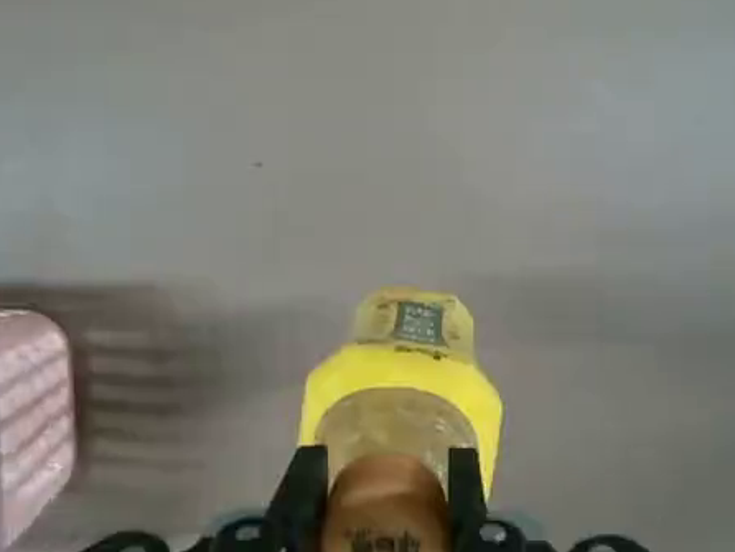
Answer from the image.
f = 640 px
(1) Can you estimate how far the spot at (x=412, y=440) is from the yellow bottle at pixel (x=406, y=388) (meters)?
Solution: 0.025 meters
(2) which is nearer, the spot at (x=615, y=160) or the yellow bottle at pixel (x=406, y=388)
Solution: the yellow bottle at pixel (x=406, y=388)
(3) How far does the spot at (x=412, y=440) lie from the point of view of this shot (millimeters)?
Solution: 156 millimeters
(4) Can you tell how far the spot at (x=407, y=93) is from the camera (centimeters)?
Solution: 50.9 centimeters
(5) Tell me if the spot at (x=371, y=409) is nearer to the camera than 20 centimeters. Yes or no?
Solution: yes
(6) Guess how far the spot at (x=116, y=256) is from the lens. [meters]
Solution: 0.523 meters
